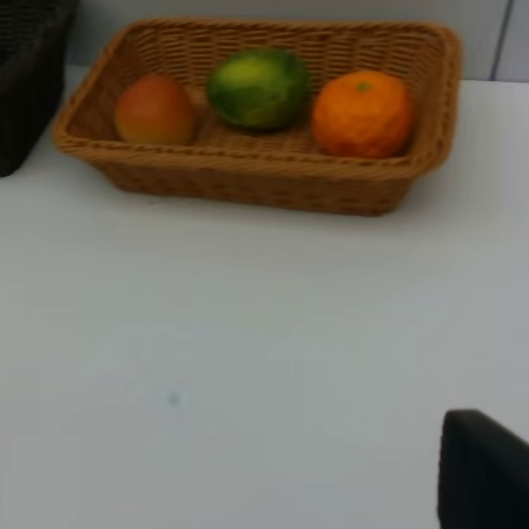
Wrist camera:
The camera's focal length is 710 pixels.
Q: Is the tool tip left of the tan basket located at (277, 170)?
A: Yes.
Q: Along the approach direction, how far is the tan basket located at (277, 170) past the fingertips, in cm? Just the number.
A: 38.2
